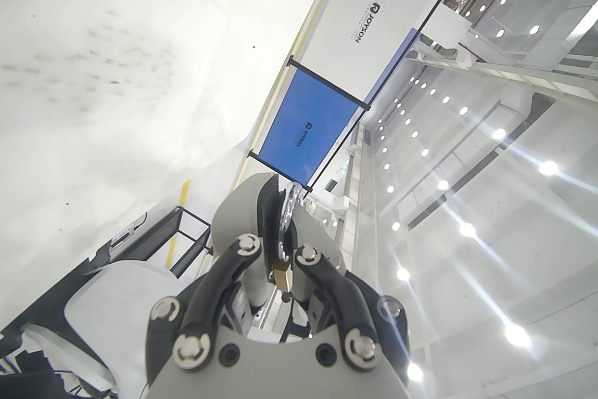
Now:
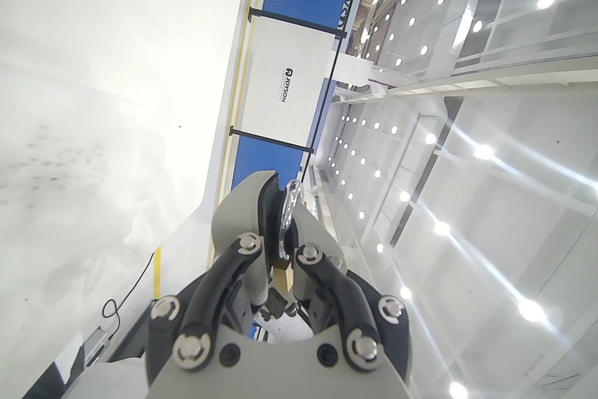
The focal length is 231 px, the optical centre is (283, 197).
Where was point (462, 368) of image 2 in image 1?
[426, 356]
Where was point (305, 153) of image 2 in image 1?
[359, 109]
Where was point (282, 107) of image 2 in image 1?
[353, 47]
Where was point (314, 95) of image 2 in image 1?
[393, 44]
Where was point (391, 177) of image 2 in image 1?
[437, 161]
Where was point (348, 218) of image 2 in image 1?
[375, 187]
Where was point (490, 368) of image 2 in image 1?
[452, 367]
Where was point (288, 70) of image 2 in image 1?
[375, 6]
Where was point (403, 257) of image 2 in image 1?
[415, 242]
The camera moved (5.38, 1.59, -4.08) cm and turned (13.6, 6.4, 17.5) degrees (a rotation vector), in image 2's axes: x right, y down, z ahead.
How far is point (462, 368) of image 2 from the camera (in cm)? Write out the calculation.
Same point in image 1: (426, 356)
Lens distortion: too large to triangulate
Depth ≈ 631.1 cm
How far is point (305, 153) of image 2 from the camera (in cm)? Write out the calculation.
Same point in image 1: (359, 109)
Lens distortion: small
Corrected for the turn = (359, 109) rotated by (-13.6, -6.4, -17.5) degrees = (308, 155)
Disparity in x = 308 - 305 = 3 px, too small to triangulate
Depth ≈ 354.8 cm
